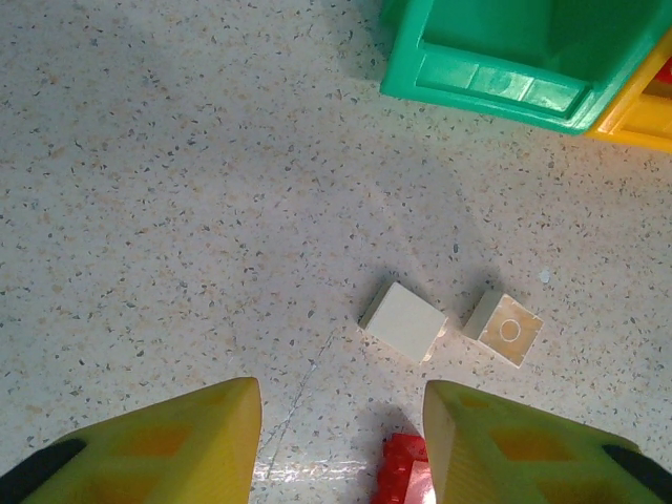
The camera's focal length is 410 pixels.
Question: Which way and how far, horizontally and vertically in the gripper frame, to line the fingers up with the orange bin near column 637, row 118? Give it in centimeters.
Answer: 15.8 to the right / 3.8 up

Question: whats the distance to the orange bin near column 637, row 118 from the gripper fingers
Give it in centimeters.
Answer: 22.9

